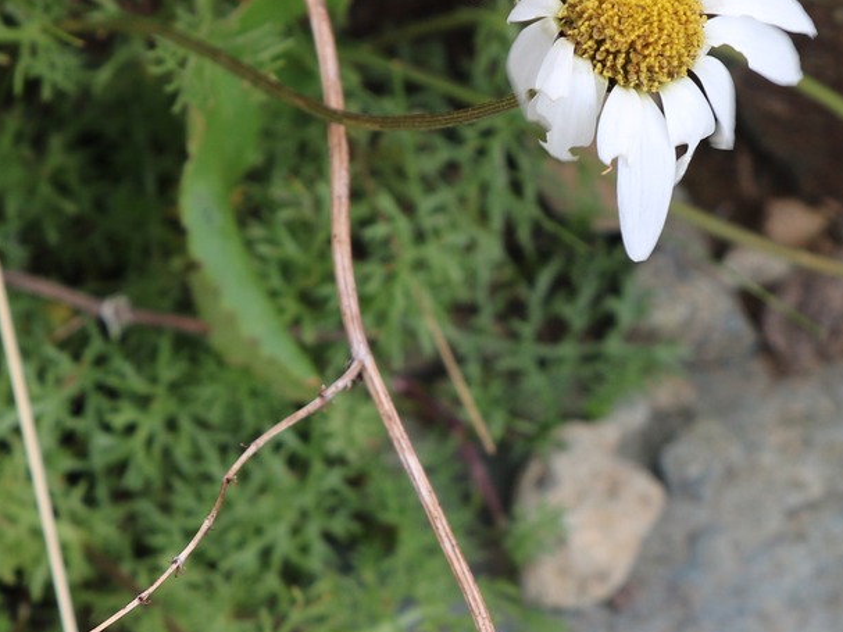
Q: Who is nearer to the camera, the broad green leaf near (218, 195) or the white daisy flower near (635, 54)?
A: the white daisy flower
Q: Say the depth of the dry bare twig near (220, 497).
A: 8.8 inches
